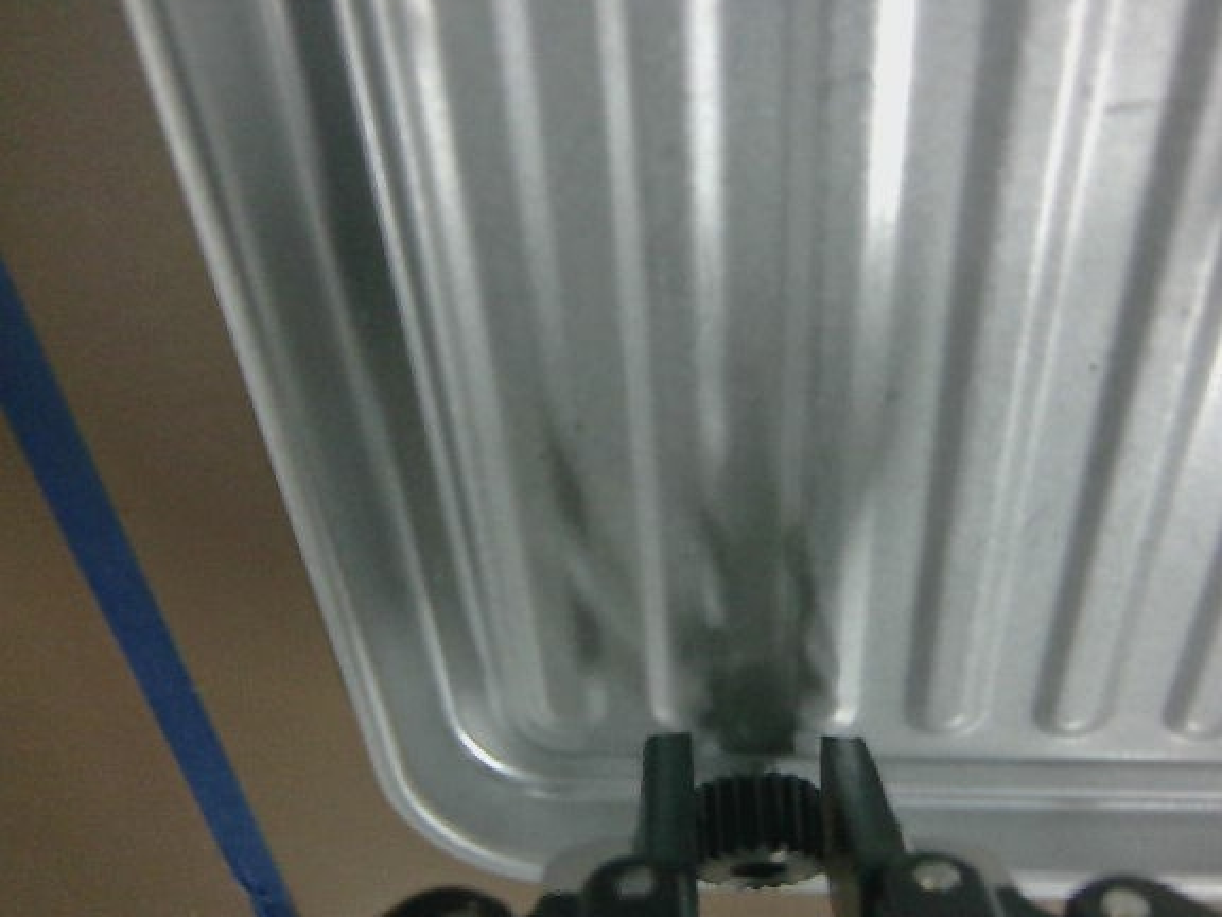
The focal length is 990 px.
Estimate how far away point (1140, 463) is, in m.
0.13
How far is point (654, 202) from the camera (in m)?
0.12
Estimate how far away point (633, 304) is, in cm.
12.3
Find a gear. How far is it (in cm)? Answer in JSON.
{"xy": [760, 839], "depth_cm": 14.1}
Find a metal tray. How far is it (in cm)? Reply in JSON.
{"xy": [775, 340], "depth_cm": 12.4}
